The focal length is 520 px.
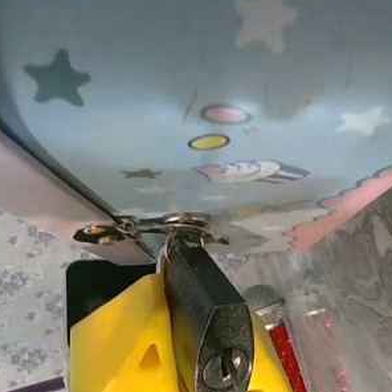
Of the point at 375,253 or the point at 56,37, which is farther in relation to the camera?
the point at 375,253

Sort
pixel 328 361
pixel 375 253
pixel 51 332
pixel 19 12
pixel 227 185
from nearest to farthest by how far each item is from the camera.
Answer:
1. pixel 19 12
2. pixel 227 185
3. pixel 375 253
4. pixel 328 361
5. pixel 51 332

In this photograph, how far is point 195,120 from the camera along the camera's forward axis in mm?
67

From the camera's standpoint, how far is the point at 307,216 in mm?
114

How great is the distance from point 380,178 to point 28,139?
0.189ft

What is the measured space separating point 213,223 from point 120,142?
5.0cm

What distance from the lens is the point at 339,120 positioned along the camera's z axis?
2.64 inches

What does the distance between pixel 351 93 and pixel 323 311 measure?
31.7 cm

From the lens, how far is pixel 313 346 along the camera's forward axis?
44.7 centimetres

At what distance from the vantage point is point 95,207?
0.10m

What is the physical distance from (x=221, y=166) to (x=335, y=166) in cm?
1.8

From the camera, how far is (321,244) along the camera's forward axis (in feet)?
1.01

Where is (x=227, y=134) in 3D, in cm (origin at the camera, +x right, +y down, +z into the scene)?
(0.4, -0.8, 7.1)

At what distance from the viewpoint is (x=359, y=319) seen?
265mm

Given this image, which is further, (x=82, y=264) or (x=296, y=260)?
(x=296, y=260)

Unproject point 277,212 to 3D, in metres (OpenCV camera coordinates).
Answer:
(0.018, 0.004, 0.110)

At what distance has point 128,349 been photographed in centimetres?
12.1
